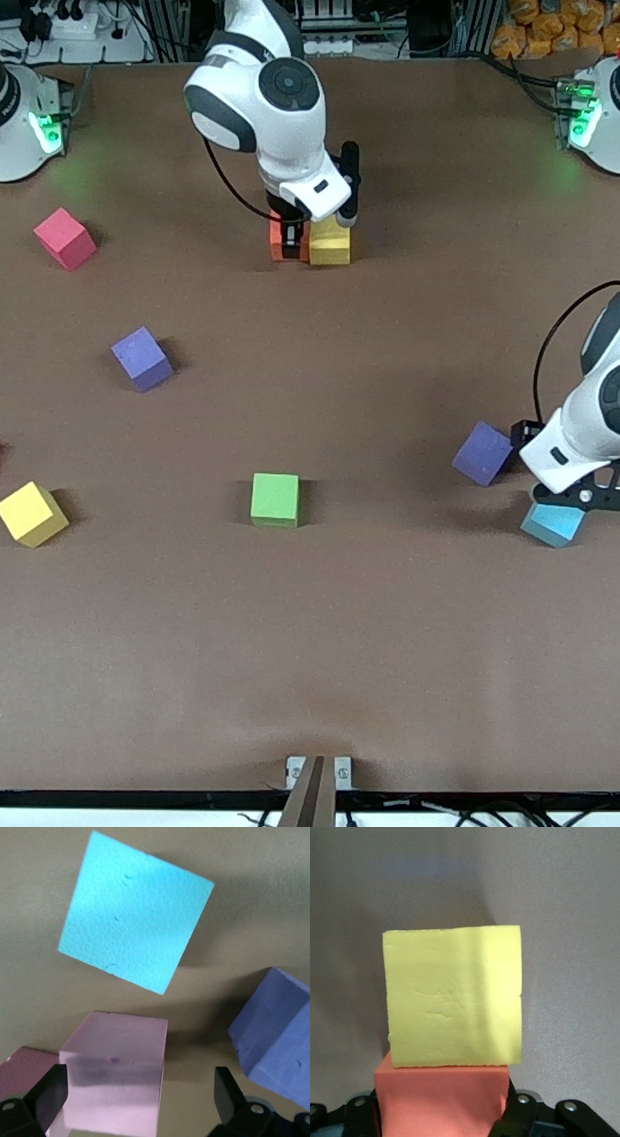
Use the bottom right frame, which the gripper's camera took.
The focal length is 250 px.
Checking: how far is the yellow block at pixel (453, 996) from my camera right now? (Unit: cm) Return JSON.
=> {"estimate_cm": 11.2}
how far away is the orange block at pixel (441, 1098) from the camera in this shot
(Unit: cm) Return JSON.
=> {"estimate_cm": 11.2}
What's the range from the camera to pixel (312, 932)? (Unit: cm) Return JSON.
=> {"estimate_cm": 16.9}
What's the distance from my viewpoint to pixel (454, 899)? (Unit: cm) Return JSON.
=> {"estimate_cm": 16.0}
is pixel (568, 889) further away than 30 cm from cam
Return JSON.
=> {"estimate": false}
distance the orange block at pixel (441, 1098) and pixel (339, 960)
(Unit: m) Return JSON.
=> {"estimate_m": 0.116}
